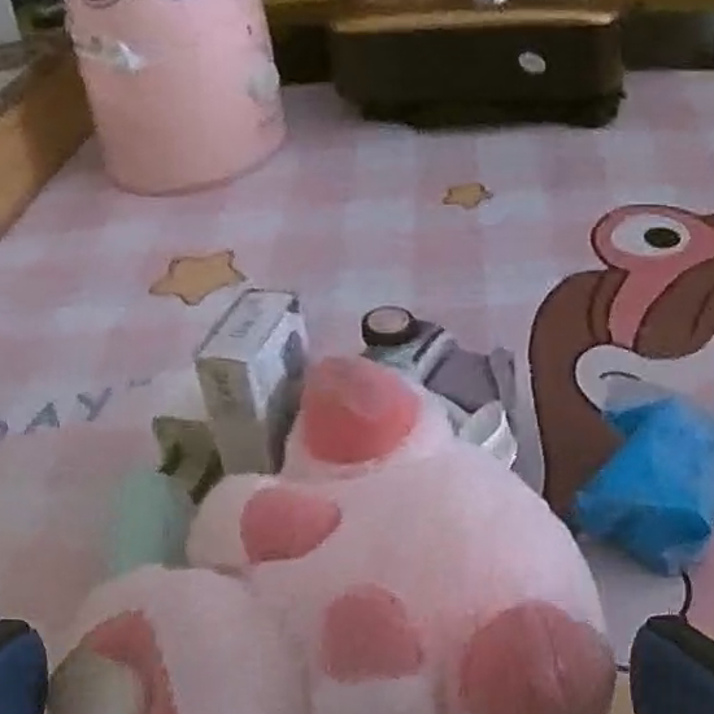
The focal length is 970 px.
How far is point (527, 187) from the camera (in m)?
0.377
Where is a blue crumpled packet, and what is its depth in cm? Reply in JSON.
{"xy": [664, 482], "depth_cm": 21.7}
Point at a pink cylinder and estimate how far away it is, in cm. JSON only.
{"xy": [164, 1], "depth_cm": 35.7}
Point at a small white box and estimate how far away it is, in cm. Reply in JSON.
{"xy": [255, 352], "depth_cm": 22.2}
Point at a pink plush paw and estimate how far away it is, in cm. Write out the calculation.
Position in the image: (339, 644)
Endpoints: (320, 639), (416, 628)
Span in pixels = √((416 − 320)² + (639 − 628)²) = 97 px
Actual span ≈ 1.4 cm
Depth = focal length × actual span ÷ span in pixels = 970 × 1.4 ÷ 97 = 14.0 cm
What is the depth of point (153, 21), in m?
0.361
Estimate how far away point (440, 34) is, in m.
0.398
